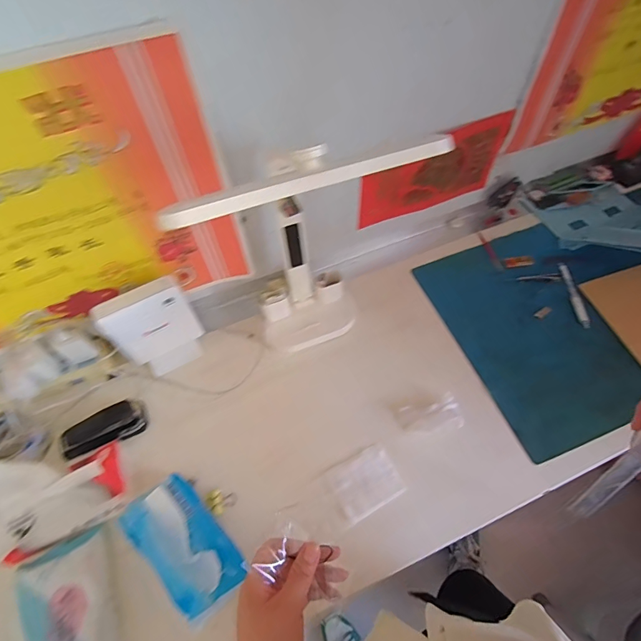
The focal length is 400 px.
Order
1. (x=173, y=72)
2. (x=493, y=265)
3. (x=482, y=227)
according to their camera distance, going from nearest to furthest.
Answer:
(x=173, y=72) → (x=493, y=265) → (x=482, y=227)

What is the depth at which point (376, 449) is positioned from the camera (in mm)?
604

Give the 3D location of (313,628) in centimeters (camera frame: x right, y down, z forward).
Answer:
(-1.7, 77.8, 102.4)

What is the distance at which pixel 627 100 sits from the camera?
2.391ft

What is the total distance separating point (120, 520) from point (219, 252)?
39.0 cm

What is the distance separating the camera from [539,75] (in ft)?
2.036

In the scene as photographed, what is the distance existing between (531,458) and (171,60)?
67.9 cm

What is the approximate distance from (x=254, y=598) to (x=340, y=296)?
468 mm

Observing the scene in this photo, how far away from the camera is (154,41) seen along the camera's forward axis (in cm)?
39.3

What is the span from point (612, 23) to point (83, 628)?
1082 millimetres

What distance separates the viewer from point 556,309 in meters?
0.707

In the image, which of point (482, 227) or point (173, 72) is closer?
point (173, 72)

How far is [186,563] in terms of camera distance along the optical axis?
0.486 m

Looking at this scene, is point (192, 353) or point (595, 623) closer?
point (192, 353)

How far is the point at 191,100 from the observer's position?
1.463ft

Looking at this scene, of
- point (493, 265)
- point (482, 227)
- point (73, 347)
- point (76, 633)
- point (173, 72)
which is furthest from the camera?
point (482, 227)

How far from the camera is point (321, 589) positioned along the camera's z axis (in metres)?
0.387

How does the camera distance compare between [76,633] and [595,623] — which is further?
[595,623]

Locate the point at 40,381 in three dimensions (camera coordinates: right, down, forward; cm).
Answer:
(-43.7, 9.6, 63.3)

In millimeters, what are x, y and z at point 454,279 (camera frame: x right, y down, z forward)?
(246, -76, 742)

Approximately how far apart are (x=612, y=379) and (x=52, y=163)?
0.830 metres

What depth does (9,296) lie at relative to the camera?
54.6cm

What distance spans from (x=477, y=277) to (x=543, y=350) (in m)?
0.172
